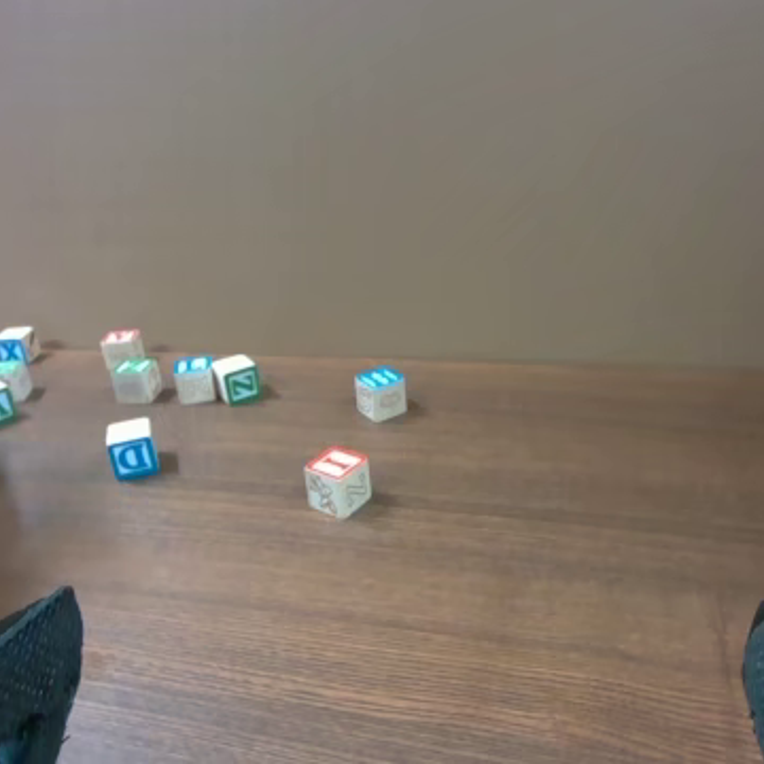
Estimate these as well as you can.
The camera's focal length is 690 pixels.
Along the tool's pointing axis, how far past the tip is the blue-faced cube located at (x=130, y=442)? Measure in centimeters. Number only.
34.4
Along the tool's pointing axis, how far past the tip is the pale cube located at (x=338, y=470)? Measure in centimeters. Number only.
29.3
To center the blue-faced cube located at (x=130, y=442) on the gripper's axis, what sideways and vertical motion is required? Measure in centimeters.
20.0 left, 16.7 down
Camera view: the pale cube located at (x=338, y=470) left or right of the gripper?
left
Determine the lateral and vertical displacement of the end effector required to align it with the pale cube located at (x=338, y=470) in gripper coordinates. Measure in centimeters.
4.9 left, 15.7 down
